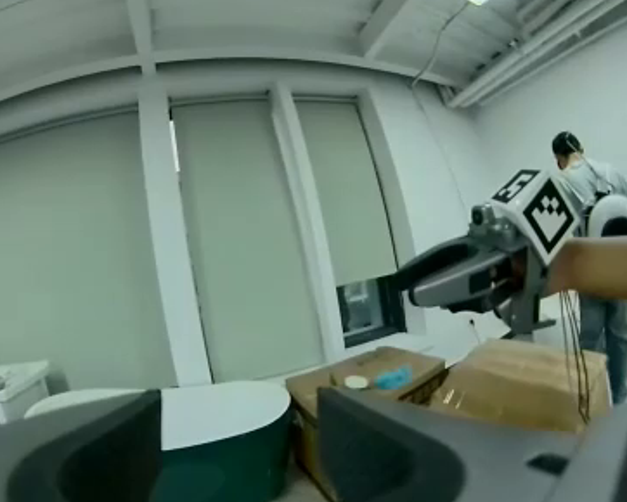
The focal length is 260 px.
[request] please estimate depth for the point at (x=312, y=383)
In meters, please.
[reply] 1.266
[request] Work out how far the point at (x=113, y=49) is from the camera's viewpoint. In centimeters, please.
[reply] 116.7
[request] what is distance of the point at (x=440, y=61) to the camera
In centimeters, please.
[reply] 242.6
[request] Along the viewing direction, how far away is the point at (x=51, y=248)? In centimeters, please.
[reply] 116.2
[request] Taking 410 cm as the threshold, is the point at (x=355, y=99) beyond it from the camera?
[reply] nope
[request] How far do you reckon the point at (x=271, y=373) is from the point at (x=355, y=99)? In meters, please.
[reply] 2.443
